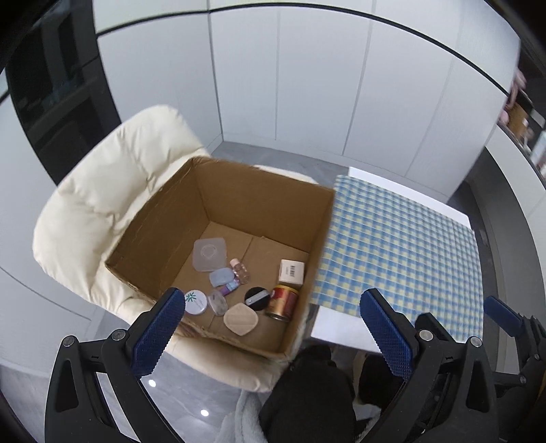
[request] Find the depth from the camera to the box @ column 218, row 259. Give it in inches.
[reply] 18.7 in
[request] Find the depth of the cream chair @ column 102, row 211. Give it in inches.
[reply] 13.7 in
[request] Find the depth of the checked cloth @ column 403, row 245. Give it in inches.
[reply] 19.1 in
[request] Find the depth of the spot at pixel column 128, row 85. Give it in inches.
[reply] 21.5 in
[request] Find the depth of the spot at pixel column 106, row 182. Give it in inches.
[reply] 13.7 in
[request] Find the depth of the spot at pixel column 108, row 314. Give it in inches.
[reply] 30.2 in
